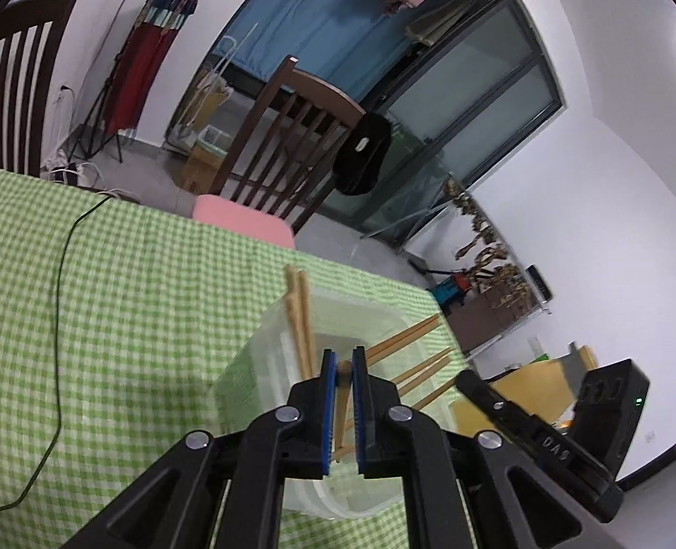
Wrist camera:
What depth does the camera see the spot at pixel 391,332 at?
=> 0.8 feet.
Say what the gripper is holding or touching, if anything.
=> A wooden stick
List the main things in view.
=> Gripper, wooden sticks, translucent container, checked tablecloth, wooden chairs, pink cushion, black bag, folded umbrella-like item, cable, curtain, glass door
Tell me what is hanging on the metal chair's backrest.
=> The chair is wooden, not metal; a black bag hangs on it.
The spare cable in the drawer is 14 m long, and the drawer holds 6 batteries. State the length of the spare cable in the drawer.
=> The spare cable in the drawer is 14 m long.
